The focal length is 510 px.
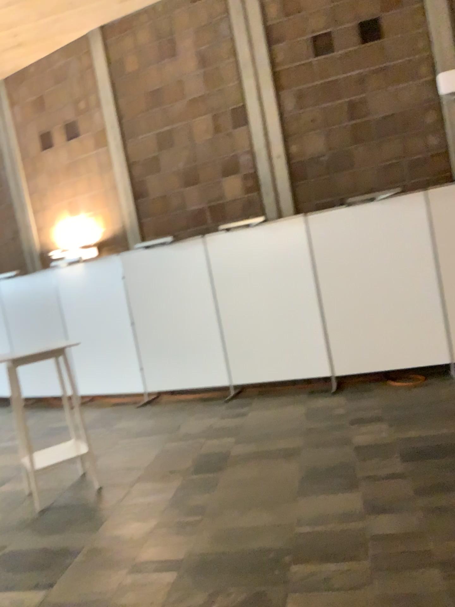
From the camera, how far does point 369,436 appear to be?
13.3ft

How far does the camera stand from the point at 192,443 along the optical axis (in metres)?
4.64

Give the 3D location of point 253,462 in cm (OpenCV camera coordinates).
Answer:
(21, 129, 397)

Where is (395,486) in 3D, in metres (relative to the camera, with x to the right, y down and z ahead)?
(1.06, 1.18, 3.18)

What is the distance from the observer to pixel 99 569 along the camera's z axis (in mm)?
2875

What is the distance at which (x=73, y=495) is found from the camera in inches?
156

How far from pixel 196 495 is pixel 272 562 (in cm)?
102

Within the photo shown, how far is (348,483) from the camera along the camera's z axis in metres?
3.32

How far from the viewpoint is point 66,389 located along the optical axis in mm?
4012

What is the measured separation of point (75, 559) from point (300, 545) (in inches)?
52.7

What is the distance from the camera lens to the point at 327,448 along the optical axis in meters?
3.98

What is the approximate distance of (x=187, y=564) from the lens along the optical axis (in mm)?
2777

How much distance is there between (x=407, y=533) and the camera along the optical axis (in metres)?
2.68

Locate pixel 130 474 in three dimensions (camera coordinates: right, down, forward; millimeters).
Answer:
(-780, 1440, 4141)
